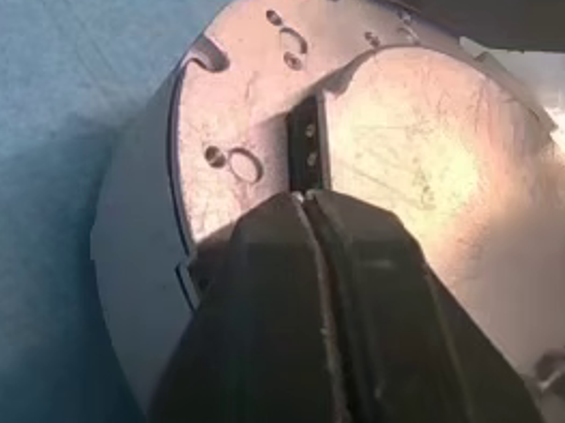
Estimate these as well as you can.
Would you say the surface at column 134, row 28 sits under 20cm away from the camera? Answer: Yep.
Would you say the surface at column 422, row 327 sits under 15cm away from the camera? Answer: Yep.
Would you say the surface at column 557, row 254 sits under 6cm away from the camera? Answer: Nope.
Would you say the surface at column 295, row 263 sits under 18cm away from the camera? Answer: Yep.
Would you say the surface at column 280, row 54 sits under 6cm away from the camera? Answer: Nope.
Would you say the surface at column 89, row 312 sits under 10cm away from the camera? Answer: Nope.
